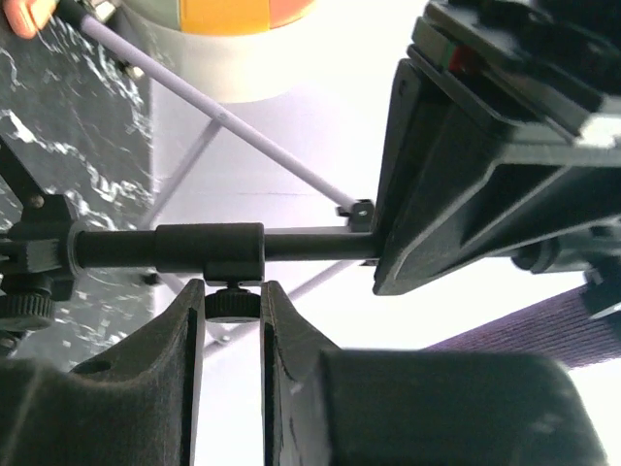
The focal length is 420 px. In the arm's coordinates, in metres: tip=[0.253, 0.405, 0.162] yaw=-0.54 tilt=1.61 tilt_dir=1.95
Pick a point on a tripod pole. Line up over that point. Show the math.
Tripod pole: at (125, 247)
Spot straight below the gripper: (232, 287)
Gap right in the picture: about -0.016 m
Gap up in the picture: about 0.002 m
Picture right, in the arm's axes = (cos(yaw), sin(yaw)) = (cos(-0.54), sin(-0.54)) = (0.858, -0.514)
Picture up, in the arm's axes = (-sin(yaw), cos(yaw)) = (0.514, 0.858)
Move = gap right * picture right + gap up * picture up = -0.016 * (0.858, -0.514) + 0.002 * (0.514, 0.858) = (-0.013, 0.010) m
Target = tip + move = (0.253, 0.405) + (-0.013, 0.010) = (0.240, 0.415) m
Distance to move = sqrt((-0.013)^2 + 0.010^2) = 0.016 m
Lined up already (within 0.02 m)? 0.016 < 0.02, so yes
